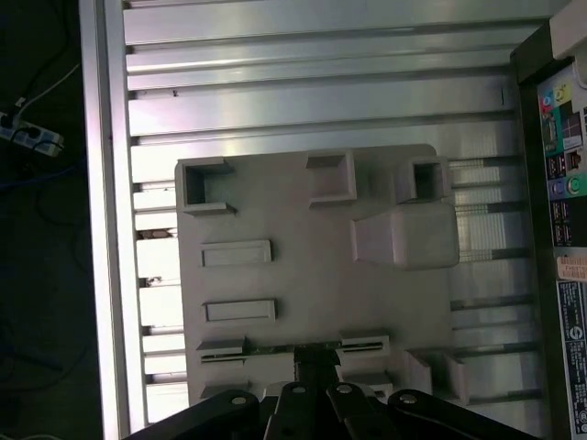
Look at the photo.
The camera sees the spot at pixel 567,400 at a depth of 28cm.
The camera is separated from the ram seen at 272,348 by 29cm.
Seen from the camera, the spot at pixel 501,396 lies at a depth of 30cm.
